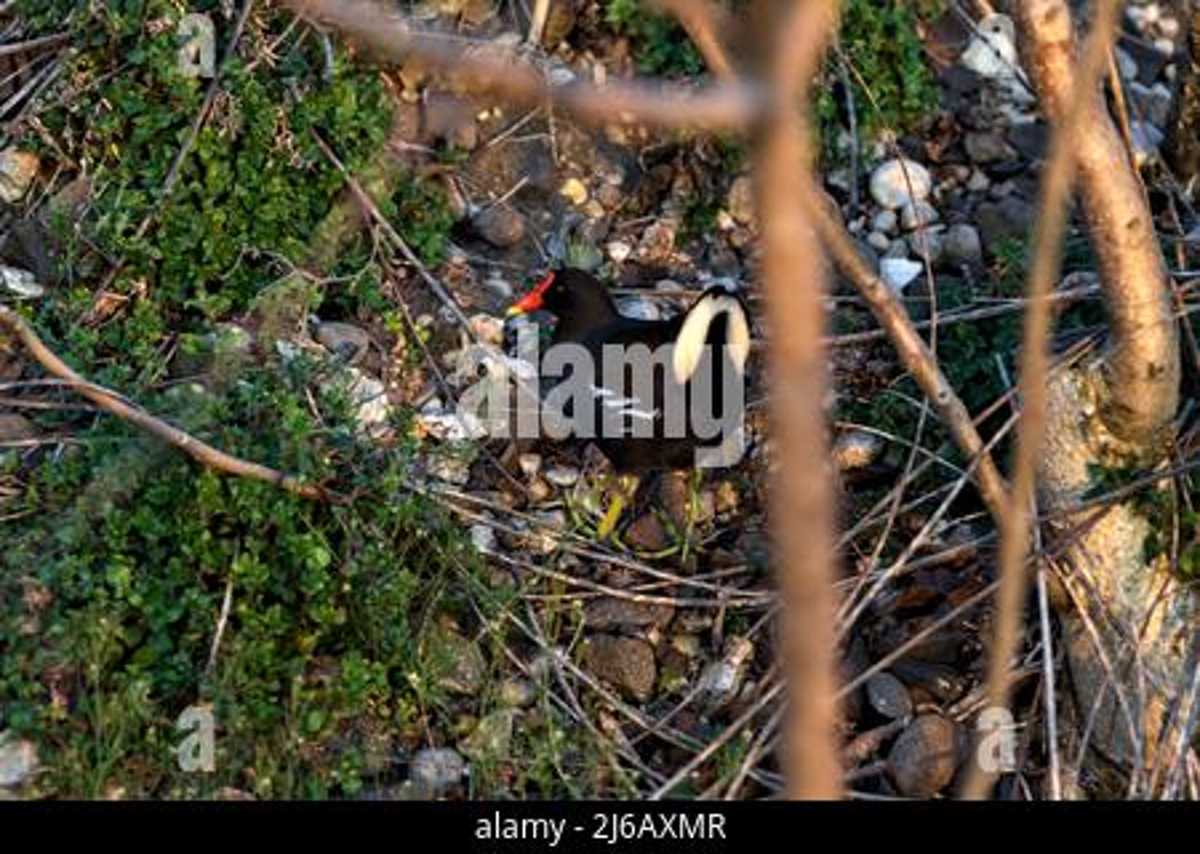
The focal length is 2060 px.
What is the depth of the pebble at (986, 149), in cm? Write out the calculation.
Edges: (965, 152), (1011, 146)
True span ≈ 13.6 cm
Apparent span = sqrt((1011 - 965)^2 + (152 - 146)^2) = 46 px
Depth = focal length * true span / apparent span = 2060 * 13.6 / 46 = 609.0 cm
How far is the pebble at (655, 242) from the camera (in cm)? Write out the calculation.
Edges: (657, 218), (657, 260)
True span ≈ 11.7 cm
Apparent span = 260 - 218 = 42 px
Depth = focal length * true span / apparent span = 2060 * 11.7 / 42 = 573.9 cm
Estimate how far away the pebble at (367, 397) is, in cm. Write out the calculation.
Edges: (359, 369), (373, 436)
True span ≈ 16.8 cm
Apparent span = sqrt((373 - 359)^2 + (436 - 369)^2) = 68 px
Depth = focal length * true span / apparent span = 2060 * 16.8 / 68 = 508.9 cm
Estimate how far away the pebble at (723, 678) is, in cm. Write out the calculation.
Edges: (752, 642), (697, 700)
True span ≈ 18.5 cm
Apparent span = sqrt((752 - 697)^2 + (700 - 642)^2) = 80 px
Depth = focal length * true span / apparent span = 2060 * 18.5 / 80 = 476.4 cm
